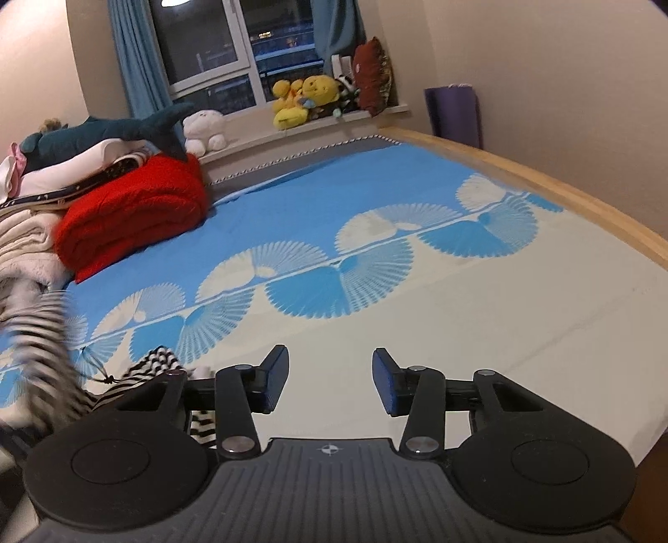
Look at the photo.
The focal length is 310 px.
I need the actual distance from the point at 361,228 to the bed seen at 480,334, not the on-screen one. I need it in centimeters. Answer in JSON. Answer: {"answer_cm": 36.2}
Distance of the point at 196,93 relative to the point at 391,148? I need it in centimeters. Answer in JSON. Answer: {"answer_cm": 150.3}
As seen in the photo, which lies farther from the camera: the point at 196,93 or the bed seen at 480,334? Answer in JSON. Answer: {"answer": "point at 196,93"}
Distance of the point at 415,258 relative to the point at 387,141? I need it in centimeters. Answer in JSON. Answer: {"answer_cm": 90.1}
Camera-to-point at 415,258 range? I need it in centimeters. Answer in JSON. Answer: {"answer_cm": 51.2}
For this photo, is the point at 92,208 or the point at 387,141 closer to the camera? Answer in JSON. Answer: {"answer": "point at 92,208"}
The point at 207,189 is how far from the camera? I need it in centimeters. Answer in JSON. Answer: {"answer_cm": 124.9}
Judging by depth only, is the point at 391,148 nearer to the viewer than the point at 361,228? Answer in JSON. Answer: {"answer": false}
